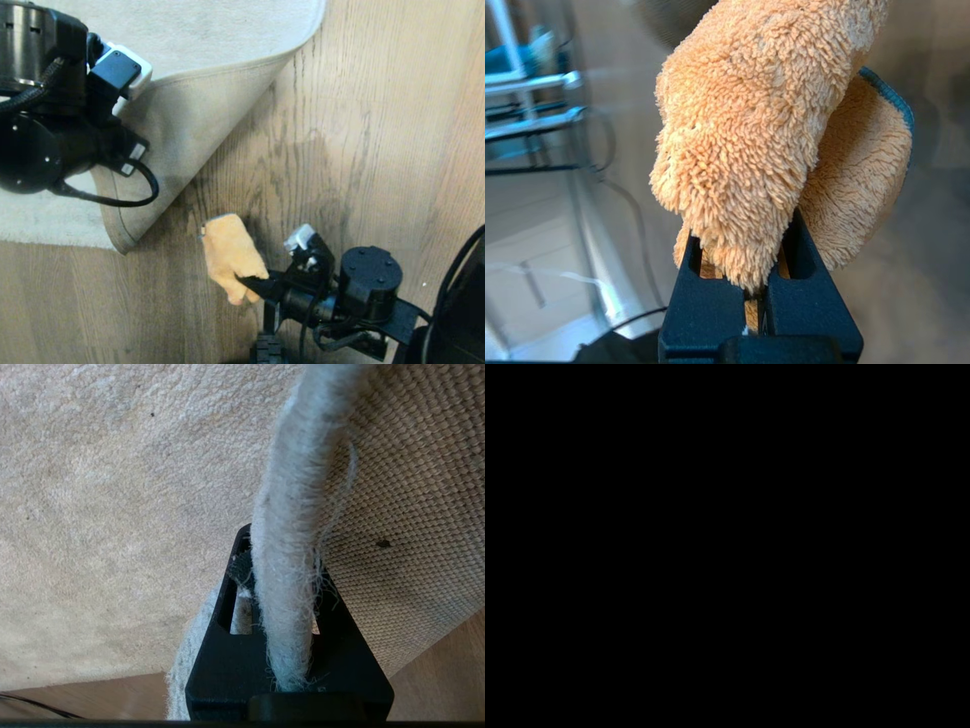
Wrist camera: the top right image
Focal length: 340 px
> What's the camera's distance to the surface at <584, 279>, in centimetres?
243.1 centimetres
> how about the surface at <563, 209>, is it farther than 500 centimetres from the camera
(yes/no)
no
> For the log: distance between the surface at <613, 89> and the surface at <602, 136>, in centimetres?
26.9 centimetres
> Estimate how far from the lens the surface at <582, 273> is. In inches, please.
94.9 inches
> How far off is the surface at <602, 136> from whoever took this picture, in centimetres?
99.4 centimetres
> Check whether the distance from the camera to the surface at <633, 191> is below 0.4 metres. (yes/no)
no
